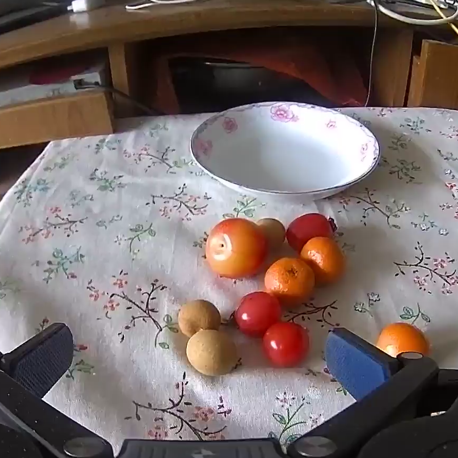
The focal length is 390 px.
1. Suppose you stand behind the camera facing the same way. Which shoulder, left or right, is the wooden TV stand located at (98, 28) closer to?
left
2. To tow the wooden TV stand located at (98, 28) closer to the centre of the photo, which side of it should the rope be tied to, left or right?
right
